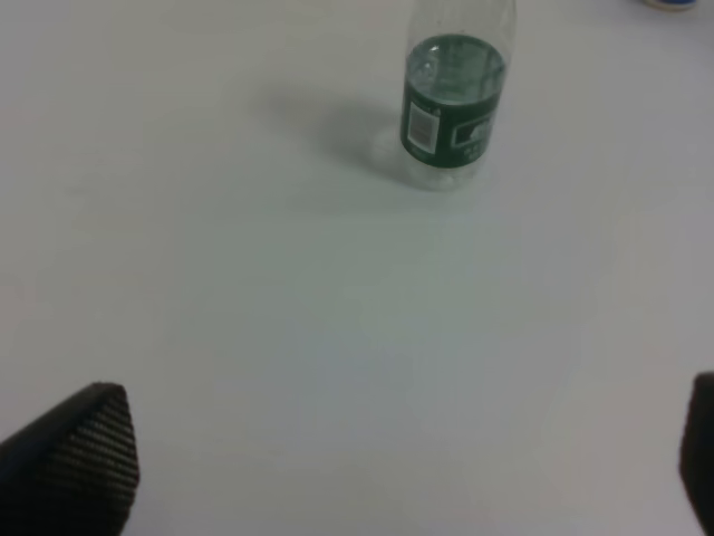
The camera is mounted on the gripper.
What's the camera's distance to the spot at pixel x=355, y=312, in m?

0.353 metres

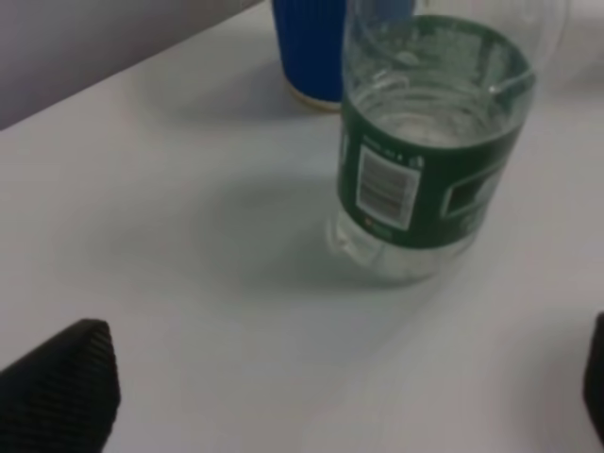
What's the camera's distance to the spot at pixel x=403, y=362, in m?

0.211 metres

